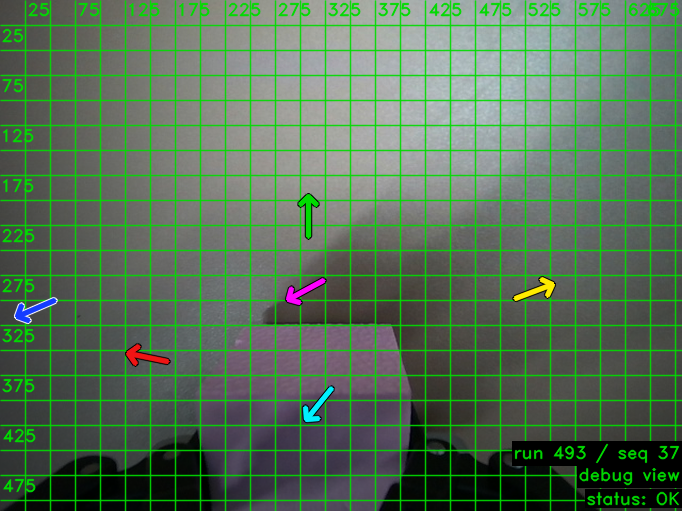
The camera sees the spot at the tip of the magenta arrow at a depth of 17.4 cm.
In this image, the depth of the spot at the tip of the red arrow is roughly 19.1 cm.
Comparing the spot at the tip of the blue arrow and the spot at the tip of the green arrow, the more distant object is the spot at the tip of the blue arrow.
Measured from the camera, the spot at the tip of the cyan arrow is 11.9 cm away.
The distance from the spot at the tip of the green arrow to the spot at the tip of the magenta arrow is 4.4 cm.
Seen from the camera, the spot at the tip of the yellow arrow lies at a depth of 15.7 cm.
